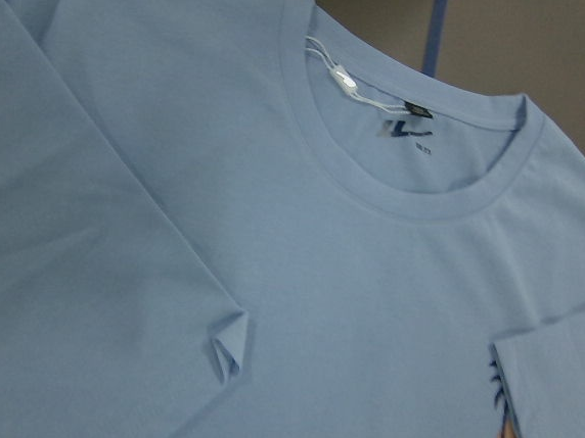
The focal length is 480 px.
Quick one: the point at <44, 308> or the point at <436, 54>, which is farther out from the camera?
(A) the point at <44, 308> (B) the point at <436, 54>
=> B
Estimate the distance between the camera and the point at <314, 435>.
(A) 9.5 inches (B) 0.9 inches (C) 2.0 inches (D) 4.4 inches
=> A
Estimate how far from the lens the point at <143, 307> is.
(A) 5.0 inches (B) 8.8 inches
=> B
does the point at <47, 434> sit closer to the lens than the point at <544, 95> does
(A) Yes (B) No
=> A
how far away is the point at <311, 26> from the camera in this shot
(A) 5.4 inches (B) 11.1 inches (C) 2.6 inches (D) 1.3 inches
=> B
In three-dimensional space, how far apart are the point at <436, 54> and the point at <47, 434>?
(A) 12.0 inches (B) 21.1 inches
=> A
